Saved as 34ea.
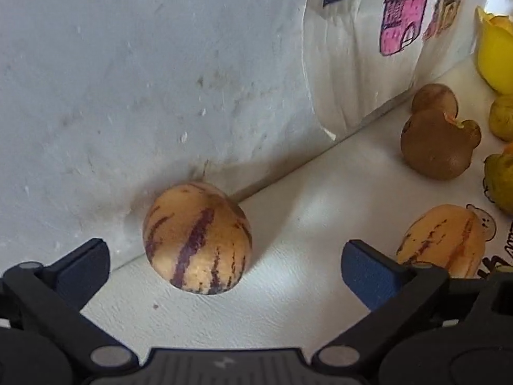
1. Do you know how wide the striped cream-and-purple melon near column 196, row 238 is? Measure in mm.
50
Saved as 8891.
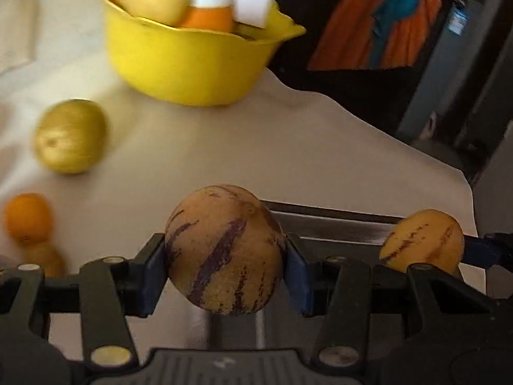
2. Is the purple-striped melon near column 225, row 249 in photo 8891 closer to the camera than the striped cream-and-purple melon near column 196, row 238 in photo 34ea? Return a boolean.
true
